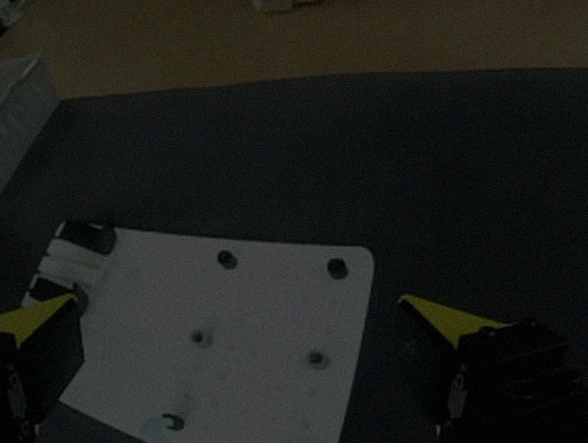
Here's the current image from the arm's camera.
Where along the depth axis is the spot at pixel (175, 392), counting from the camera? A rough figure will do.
0.27m
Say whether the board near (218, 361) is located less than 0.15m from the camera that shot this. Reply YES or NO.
NO
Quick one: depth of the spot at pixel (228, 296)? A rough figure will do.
0.30m
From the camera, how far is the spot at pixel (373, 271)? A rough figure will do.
0.28m
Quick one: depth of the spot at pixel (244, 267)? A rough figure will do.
0.31m
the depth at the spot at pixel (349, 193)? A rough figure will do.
0.32m
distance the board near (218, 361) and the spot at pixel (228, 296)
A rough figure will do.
0.05m
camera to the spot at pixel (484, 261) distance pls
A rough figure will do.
0.26m
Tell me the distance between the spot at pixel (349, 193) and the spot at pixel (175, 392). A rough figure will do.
0.19m
